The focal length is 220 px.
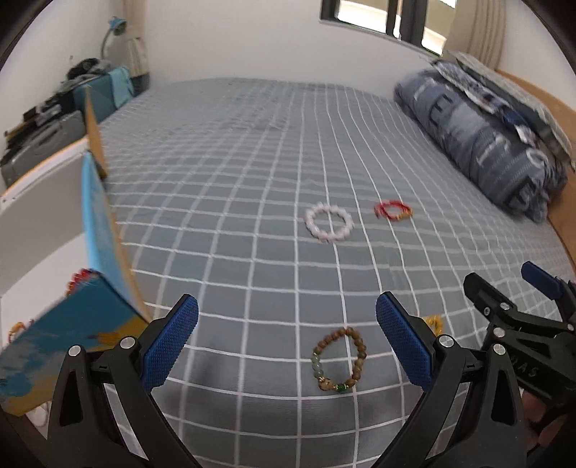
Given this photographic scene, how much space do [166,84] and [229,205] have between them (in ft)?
3.963

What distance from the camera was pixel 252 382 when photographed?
0.157 meters

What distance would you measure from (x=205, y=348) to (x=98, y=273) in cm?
11.9

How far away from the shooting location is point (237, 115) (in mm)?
654

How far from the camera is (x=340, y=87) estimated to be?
3.058 ft

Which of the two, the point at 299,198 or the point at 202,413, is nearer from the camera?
the point at 202,413

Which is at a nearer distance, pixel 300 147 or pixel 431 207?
pixel 431 207

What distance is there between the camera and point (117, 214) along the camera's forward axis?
10.86 inches

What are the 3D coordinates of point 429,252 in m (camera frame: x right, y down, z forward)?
(0.215, 0.025, 0.285)

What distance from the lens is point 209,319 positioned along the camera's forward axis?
0.197 meters

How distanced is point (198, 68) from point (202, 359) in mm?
1309

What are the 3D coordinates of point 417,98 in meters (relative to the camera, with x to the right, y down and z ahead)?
(0.596, -0.633, 0.735)

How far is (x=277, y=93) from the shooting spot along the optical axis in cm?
83.9

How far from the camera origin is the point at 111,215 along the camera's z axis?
0.257 m

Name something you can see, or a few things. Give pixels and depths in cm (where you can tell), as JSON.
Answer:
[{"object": "wooden bead bracelet", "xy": [338, 360]}, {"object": "bed", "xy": [251, 151], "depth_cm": 46.1}]

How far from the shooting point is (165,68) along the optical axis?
841 mm

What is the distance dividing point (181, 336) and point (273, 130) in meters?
0.600

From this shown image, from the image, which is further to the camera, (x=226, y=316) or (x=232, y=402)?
(x=226, y=316)
